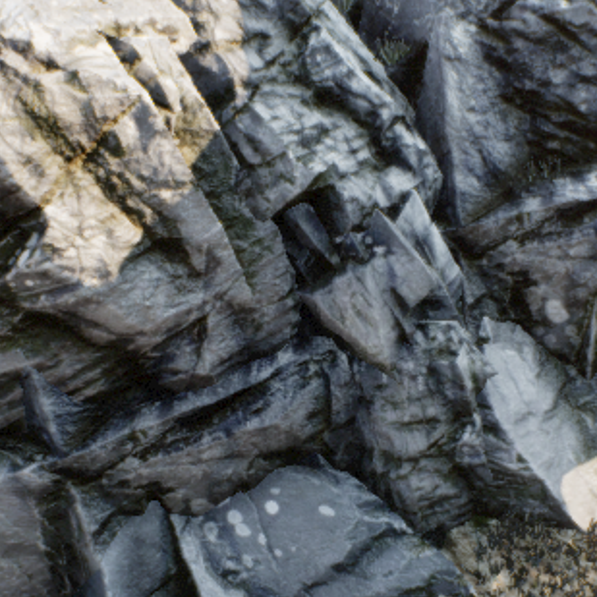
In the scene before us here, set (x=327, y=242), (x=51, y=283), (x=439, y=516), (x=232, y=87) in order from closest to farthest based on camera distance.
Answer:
(x=51, y=283), (x=232, y=87), (x=327, y=242), (x=439, y=516)

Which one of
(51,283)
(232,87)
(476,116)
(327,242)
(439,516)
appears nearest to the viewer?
(51,283)

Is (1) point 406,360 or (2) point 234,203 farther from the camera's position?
(1) point 406,360

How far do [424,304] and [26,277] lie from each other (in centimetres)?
490

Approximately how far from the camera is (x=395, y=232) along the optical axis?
7.88 metres

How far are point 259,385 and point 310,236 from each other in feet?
6.65

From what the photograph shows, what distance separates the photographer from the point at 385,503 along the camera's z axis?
336 inches

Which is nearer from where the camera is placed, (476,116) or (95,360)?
(95,360)

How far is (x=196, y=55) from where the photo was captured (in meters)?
7.59

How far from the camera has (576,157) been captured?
31.6 feet

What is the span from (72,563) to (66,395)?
2384 mm

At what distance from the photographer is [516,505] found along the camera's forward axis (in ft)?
28.0

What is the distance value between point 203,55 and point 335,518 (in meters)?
6.02

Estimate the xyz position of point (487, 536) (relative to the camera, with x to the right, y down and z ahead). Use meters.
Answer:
(2.75, 3.45, 8.42)

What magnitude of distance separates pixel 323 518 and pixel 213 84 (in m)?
5.65

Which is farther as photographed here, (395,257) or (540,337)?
(540,337)

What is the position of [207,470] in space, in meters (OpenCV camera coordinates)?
(-1.20, 2.33, 8.15)

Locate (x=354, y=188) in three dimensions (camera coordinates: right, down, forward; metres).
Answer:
(0.71, -1.31, 7.80)

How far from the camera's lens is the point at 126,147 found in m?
6.79

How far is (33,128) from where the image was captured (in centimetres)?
644

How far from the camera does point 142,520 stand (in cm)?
818

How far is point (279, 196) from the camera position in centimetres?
749

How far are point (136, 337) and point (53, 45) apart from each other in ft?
9.98
